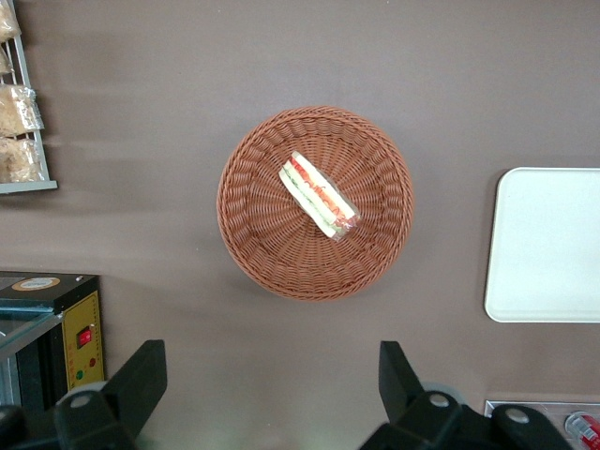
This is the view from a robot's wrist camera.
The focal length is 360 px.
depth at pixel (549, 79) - 560 mm
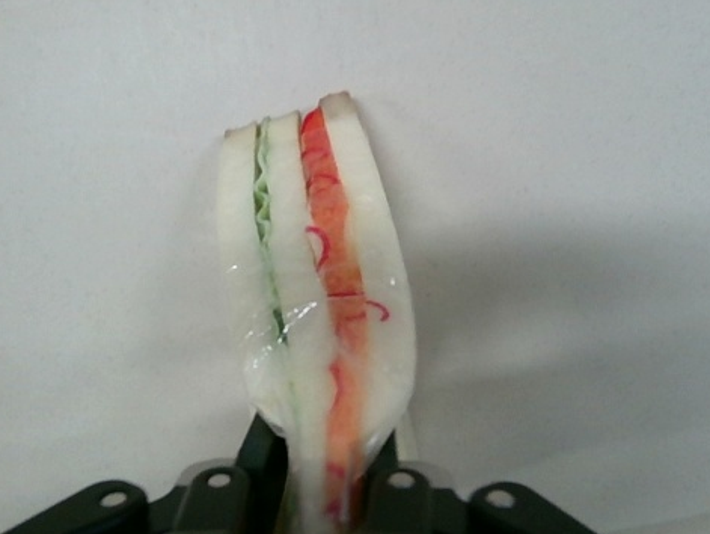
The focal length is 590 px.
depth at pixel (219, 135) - 206 mm
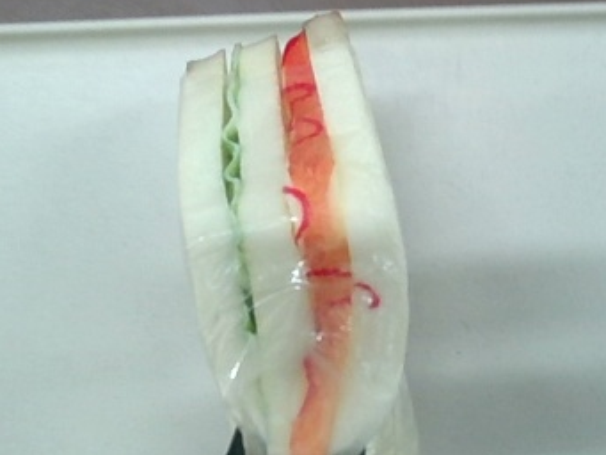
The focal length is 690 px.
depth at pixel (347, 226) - 141 mm
